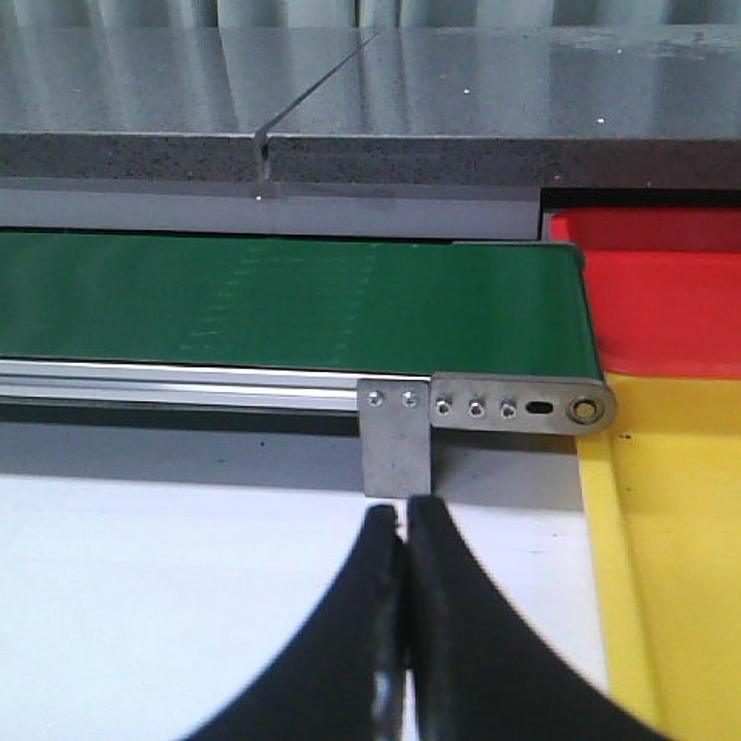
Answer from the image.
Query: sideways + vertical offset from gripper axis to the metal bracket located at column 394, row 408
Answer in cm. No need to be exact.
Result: left 1 cm, down 7 cm
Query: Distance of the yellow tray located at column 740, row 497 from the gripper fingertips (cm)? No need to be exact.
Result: 29 cm
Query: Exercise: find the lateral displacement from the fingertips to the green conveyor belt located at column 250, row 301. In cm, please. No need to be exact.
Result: left 8 cm
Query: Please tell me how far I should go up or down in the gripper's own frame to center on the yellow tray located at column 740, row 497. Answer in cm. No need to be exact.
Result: down 12 cm
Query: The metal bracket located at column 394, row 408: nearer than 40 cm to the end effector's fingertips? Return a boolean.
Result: true
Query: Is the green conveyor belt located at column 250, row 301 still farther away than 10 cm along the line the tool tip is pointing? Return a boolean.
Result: true
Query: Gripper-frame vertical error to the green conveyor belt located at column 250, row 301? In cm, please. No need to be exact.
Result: down 5 cm
